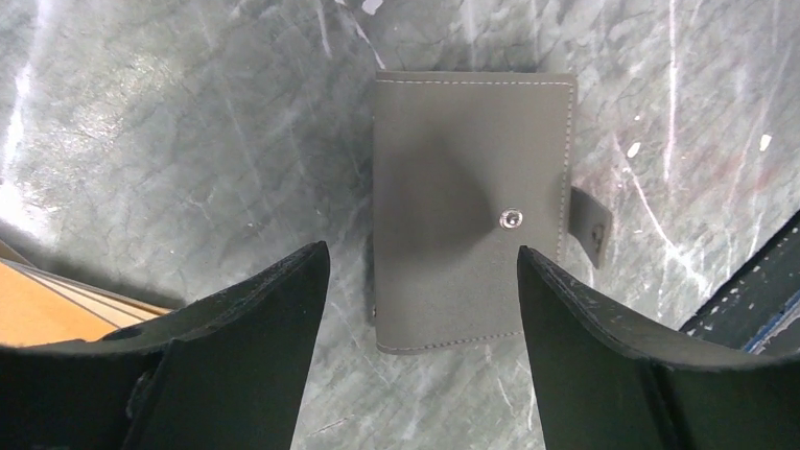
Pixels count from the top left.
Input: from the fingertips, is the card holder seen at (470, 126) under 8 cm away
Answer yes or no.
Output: Yes.
